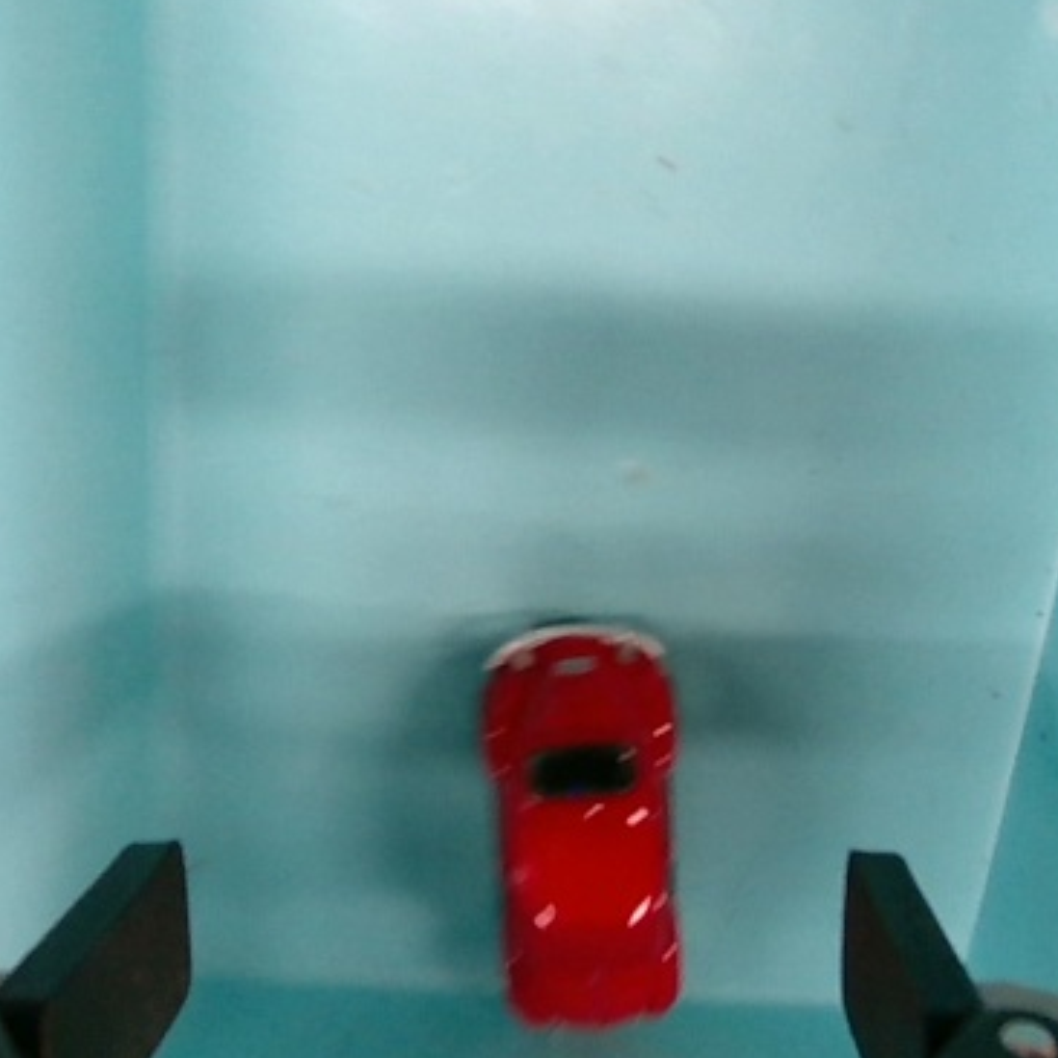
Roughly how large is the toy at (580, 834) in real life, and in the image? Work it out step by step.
Actual size: about 8.8 cm
Edge pixels: (578, 625), (583, 1024)
Apparent size = sqrt((583 - 578)^2 + (1024 - 625)^2) = 399 px
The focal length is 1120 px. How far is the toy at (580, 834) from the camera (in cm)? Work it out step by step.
Distance from the camera = focal length * actual size / apparent size = 1120 * 8.8 / 399 = 24.7 cm
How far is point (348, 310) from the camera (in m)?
0.238
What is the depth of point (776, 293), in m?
0.241
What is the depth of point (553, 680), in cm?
24.8
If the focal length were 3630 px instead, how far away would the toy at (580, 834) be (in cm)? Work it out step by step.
Distance from the camera = focal length * actual size / apparent size = 3630 * 8.8 / 399 = 80.1 cm
